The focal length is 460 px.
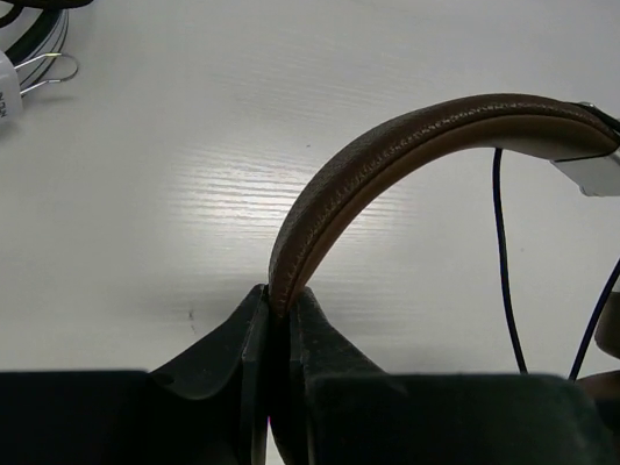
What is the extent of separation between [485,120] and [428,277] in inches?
7.88

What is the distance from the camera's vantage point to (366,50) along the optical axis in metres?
0.335

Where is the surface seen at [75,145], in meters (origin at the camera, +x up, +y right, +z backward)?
(0.049, -0.134, -0.256)

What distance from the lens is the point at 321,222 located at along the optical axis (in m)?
0.123

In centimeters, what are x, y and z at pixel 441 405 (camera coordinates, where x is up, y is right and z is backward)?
(-1.3, 1.0, -3.3)

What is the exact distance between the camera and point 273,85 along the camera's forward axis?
1.001 ft

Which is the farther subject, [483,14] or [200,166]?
[483,14]

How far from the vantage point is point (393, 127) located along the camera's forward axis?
132mm

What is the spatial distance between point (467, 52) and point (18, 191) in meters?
0.333

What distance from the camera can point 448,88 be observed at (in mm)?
354

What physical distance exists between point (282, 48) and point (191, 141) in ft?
0.308

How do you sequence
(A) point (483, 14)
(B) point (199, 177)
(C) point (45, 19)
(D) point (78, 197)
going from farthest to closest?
(A) point (483, 14) > (B) point (199, 177) > (D) point (78, 197) > (C) point (45, 19)

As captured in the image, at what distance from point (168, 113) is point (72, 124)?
0.054 meters

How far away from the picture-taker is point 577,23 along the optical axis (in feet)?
1.370

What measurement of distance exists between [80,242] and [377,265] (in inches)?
7.17

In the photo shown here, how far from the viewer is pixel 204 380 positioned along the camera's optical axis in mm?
72

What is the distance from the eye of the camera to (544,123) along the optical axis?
13.5cm

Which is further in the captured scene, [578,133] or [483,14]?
[483,14]

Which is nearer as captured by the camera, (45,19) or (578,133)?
(578,133)

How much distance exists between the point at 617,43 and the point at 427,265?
30.6 cm

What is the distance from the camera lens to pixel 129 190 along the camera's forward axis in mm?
262

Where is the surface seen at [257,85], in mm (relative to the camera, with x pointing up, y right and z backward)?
(97, -35, -301)

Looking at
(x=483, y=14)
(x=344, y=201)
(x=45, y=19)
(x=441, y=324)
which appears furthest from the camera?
(x=483, y=14)
